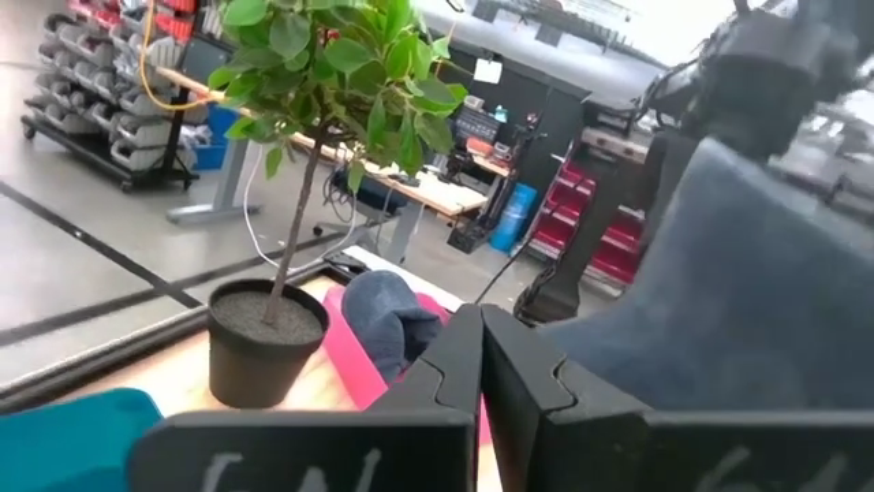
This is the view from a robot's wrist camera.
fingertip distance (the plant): 10.6 inches
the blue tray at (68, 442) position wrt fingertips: left: 11.2 inches, down: 7.4 inches, forward: 6.2 inches
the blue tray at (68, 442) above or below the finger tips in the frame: below
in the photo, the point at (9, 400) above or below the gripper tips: below
